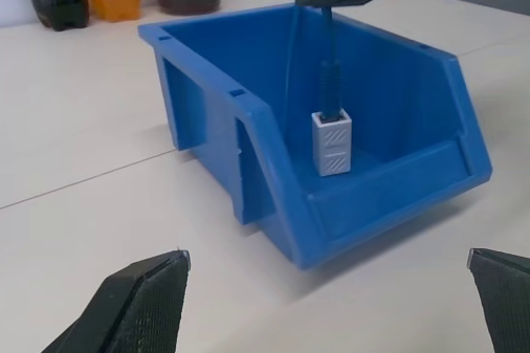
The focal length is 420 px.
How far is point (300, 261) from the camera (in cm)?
18.4
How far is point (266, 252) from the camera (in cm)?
23.2
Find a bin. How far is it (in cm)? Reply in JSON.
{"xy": [380, 208], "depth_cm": 20.1}
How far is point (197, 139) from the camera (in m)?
0.268
